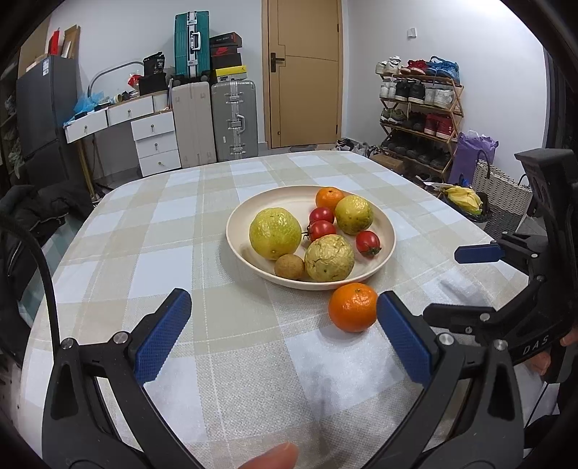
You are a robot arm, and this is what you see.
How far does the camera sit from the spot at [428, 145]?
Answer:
The spot at [428, 145] sits about 157.9 cm away.
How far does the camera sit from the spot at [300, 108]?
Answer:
The spot at [300, 108] sits about 245.7 cm away.
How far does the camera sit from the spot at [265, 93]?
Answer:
The spot at [265, 93] sits about 223.7 cm away.
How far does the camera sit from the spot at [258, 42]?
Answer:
The spot at [258, 42] sits about 184.0 cm away.
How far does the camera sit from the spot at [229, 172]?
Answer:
The spot at [229, 172] sits about 54.3 cm away.
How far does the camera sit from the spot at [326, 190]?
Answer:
The spot at [326, 190] sits about 35.6 cm away.
